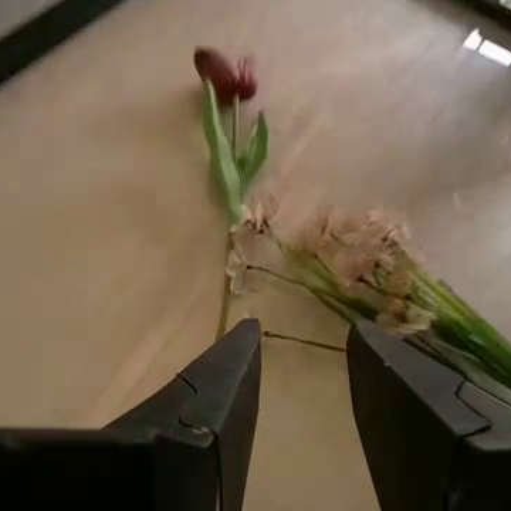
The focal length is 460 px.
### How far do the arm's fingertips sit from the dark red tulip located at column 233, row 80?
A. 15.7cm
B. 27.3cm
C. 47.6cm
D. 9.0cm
B.

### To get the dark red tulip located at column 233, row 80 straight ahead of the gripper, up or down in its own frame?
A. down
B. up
B.

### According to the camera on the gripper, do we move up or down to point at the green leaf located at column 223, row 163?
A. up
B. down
A.

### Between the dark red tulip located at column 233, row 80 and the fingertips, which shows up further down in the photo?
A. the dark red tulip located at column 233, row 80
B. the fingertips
B.

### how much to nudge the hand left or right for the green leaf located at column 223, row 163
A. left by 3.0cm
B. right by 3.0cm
A.

